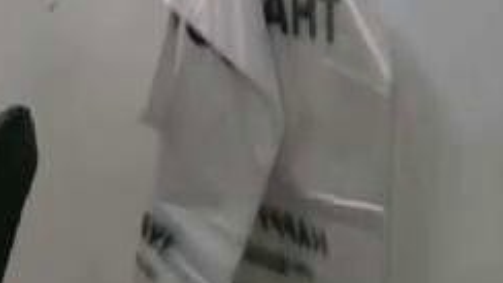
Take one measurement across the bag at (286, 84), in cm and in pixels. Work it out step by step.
True size ≈ 18.8 cm
Edges: (156, 75), (390, 92)
Apparent size = √((390 - 156)² + (92 - 75)²) = 235 px
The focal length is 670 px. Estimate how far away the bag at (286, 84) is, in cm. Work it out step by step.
Distance from the camera = focal length · true size / apparent size = 670 · 18.8 / 235 = 53.6 cm
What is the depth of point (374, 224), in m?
0.50
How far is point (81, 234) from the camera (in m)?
0.69
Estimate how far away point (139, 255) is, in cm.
56.3
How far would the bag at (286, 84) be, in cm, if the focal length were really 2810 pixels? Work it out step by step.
Distance from the camera = focal length · true size / apparent size = 2810 · 18.8 / 235 = 224.8 cm
